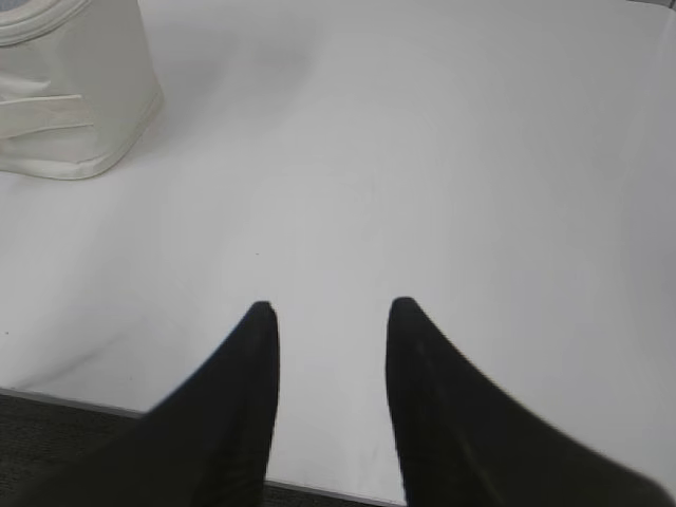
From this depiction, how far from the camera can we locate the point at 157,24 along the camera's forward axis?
58.0 centimetres

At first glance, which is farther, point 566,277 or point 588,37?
point 588,37

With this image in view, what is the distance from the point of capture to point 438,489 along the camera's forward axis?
73mm

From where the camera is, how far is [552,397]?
334mm

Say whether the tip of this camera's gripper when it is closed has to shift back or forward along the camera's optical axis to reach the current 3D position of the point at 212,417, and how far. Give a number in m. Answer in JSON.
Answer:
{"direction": "back", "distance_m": 0.047}

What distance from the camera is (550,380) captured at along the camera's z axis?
34.1 centimetres

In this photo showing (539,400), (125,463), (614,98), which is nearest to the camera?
(125,463)

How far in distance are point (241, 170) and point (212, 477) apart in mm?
407

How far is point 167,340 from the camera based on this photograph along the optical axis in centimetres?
35.9

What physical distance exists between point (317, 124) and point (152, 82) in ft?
0.489

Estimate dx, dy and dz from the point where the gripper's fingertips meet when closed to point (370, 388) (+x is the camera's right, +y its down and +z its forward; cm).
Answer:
(2.1, 7.4, 21.6)

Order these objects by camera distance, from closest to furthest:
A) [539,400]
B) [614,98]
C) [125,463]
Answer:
[125,463], [539,400], [614,98]

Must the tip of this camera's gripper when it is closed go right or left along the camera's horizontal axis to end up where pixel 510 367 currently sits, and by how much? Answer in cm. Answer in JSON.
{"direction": "right", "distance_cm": 11.5}

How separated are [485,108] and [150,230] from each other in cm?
32.5

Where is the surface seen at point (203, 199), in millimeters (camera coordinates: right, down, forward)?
(-115, -29, 435)

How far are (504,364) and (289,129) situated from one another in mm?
278

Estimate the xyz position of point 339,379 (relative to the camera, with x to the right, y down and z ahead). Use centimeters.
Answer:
(0.0, 9.6, 34.1)

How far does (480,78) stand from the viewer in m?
0.525

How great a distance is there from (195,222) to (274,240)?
67mm

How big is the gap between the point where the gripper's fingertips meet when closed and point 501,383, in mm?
254

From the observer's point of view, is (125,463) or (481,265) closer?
(125,463)

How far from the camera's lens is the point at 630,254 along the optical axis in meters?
0.398

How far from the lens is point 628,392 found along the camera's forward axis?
0.335m

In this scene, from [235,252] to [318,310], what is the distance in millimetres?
83

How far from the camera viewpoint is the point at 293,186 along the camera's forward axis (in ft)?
1.449

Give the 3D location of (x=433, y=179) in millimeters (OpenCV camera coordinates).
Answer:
(80, -48, 446)

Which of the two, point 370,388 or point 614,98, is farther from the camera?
point 614,98
